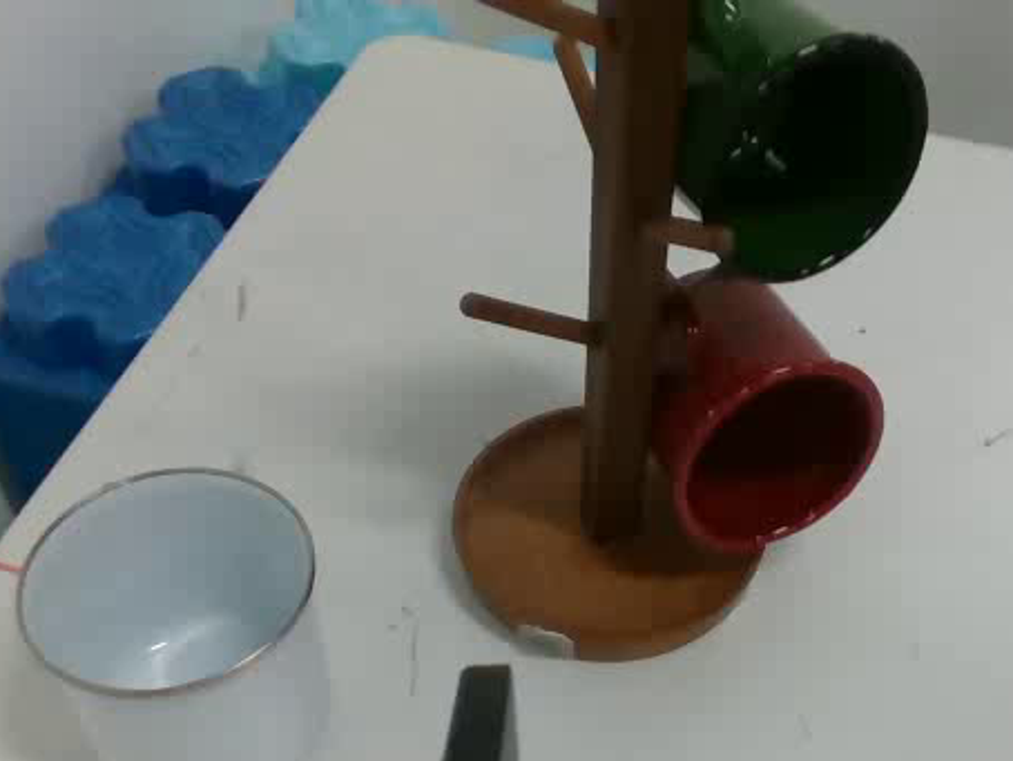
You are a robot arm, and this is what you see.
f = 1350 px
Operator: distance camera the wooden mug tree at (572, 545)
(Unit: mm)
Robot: about 626 mm
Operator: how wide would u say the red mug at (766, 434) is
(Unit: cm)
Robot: about 10 cm
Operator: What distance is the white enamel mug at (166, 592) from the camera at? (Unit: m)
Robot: about 0.57 m
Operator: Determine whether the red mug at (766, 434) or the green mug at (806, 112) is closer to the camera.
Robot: the green mug
